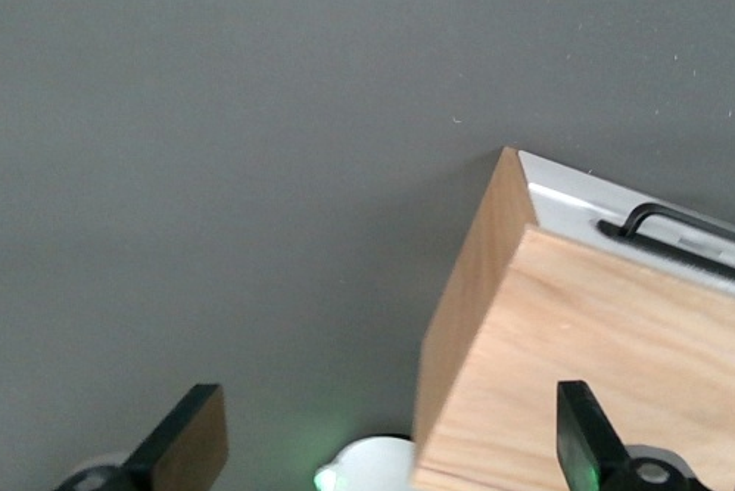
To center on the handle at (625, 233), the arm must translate right.
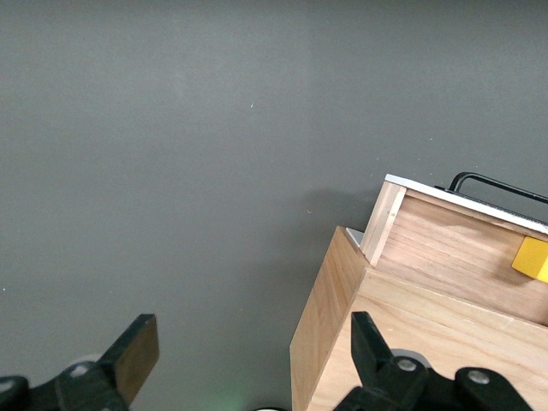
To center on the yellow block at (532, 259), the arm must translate right.
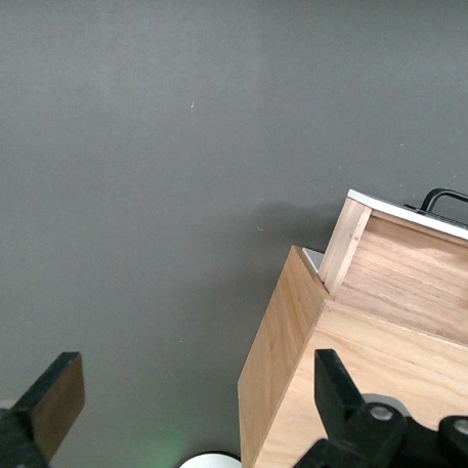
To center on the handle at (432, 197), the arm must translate right.
